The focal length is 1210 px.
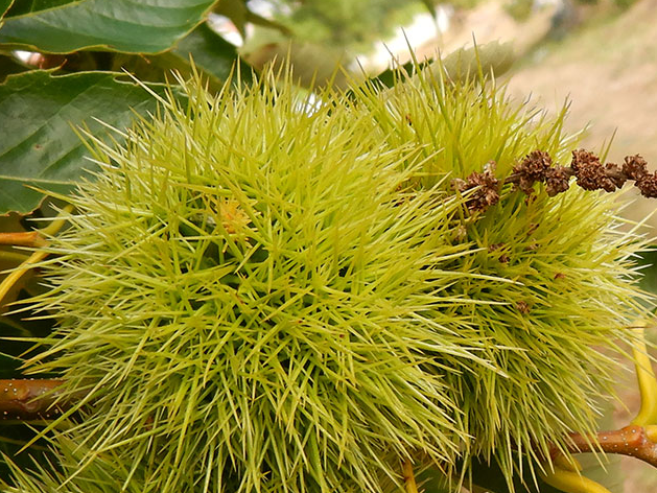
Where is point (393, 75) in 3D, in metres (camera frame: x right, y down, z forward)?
(0.05, -0.14, 0.97)

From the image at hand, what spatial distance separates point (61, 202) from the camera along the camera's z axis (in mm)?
988

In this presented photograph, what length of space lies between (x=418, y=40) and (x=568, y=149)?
2815cm

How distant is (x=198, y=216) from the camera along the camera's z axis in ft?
2.65

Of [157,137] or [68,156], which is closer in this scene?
[157,137]

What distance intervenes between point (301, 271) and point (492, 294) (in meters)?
0.13

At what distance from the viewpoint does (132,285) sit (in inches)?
31.4

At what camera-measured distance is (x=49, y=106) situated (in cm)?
103

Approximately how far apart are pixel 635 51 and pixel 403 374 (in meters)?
14.3

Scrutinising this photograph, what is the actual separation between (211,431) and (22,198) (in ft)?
1.05

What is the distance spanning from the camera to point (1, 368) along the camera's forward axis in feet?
3.32

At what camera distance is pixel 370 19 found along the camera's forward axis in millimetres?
25781

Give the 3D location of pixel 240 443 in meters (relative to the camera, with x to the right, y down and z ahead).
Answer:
(-0.05, 0.12, 0.77)

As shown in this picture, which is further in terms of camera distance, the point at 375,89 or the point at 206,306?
the point at 375,89

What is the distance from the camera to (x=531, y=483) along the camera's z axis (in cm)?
88

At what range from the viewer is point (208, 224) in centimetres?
80

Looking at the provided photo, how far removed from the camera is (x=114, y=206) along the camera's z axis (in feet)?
2.68

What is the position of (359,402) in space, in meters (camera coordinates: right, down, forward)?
(0.02, 0.10, 0.76)

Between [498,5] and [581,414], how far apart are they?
2744 centimetres

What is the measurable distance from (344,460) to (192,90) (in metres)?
0.33
